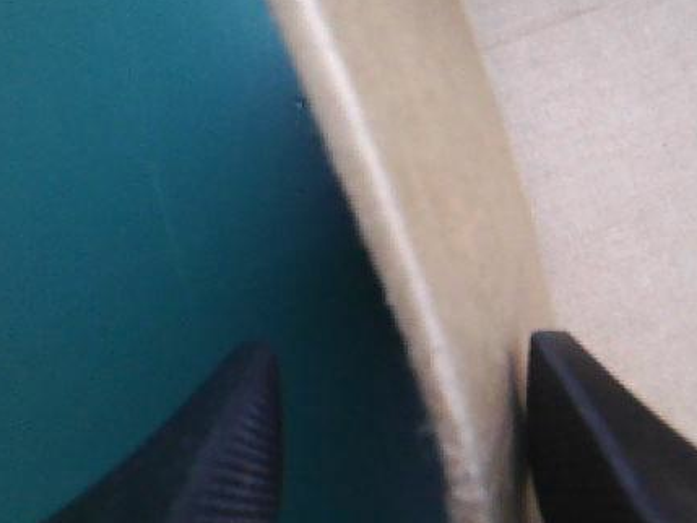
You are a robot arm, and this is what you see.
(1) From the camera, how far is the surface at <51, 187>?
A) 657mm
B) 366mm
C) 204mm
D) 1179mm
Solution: C
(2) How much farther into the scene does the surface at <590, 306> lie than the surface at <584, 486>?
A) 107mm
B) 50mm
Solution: A
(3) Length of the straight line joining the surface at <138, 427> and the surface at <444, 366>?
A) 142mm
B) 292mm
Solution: A
